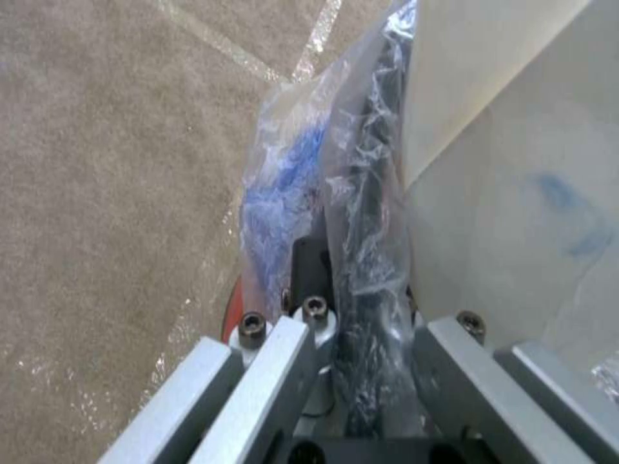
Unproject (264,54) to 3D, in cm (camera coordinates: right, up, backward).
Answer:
(-10.1, 29.5, -70.4)

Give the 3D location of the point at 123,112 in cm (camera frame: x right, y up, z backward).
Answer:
(-31.7, 15.1, -53.5)

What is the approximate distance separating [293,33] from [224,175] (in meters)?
0.382

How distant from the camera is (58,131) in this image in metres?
0.486

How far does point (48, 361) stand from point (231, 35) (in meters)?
0.566

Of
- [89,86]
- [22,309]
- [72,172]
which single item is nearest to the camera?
[22,309]

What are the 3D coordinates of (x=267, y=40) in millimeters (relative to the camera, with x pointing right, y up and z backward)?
(-95, 329, -728)

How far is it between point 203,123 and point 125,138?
0.129 metres

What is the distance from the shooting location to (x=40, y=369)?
14.43 inches

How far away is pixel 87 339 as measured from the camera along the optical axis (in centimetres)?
39.3

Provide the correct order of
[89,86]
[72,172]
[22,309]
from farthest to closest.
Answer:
[89,86], [72,172], [22,309]

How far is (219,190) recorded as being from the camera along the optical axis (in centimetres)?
53.3

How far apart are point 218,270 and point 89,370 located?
18.2 cm

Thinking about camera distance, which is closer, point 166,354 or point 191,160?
point 166,354

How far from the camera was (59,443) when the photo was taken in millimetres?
342

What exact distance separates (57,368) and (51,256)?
0.115 metres

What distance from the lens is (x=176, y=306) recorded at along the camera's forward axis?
17.39 inches

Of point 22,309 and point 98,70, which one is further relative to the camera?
point 98,70

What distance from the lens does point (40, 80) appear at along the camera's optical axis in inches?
20.10

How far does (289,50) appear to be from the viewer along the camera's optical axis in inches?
29.00

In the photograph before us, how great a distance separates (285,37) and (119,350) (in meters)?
0.611

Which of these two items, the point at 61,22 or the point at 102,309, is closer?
the point at 102,309

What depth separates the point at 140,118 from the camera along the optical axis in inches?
21.28
